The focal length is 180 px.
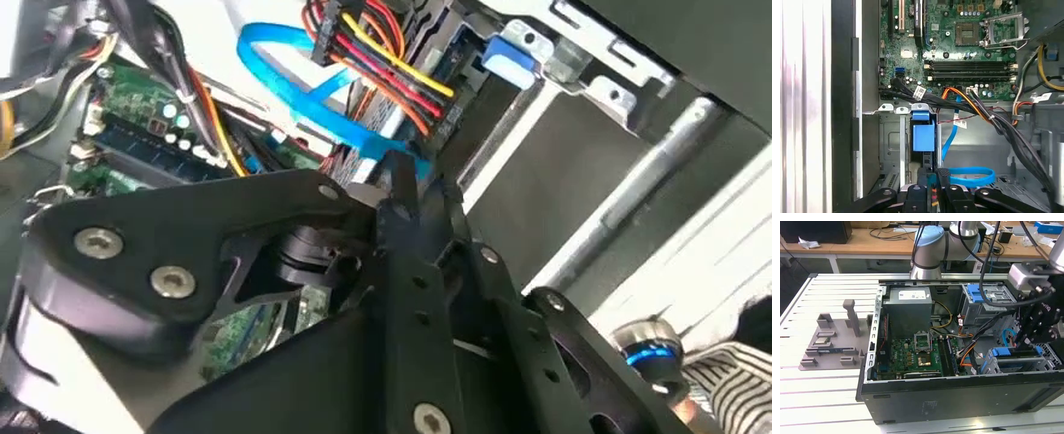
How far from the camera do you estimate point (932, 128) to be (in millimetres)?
176

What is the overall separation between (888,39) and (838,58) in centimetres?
17.5

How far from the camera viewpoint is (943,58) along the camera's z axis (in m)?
0.315

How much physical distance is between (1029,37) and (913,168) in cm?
27.5

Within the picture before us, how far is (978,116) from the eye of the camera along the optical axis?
33.1 centimetres

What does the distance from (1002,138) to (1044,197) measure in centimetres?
11.2

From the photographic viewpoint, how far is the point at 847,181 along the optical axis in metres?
0.161

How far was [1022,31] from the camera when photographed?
0.287 metres

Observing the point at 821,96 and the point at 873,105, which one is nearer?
the point at 873,105

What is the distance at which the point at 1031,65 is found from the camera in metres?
0.316

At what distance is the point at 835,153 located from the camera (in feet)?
0.529

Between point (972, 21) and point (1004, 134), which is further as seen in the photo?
point (972, 21)

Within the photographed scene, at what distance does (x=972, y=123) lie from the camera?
1.088ft

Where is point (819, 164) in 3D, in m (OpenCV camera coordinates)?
(-0.198, 0.110, 0.342)

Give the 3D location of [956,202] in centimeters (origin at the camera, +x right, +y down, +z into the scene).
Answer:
(1.9, 5.1, 9.5)

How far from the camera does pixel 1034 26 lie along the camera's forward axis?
27.1cm

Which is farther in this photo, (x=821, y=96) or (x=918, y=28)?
(x=821, y=96)

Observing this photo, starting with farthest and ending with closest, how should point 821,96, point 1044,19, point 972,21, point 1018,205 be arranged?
point 821,96
point 972,21
point 1044,19
point 1018,205

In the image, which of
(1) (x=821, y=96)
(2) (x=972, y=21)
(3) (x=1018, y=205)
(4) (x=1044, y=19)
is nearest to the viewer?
(3) (x=1018, y=205)

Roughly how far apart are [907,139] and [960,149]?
0.179 m

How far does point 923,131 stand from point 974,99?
13.1 cm

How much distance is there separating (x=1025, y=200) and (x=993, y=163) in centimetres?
8.4

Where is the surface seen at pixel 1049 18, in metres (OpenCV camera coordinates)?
(0.176, -0.124, 0.239)
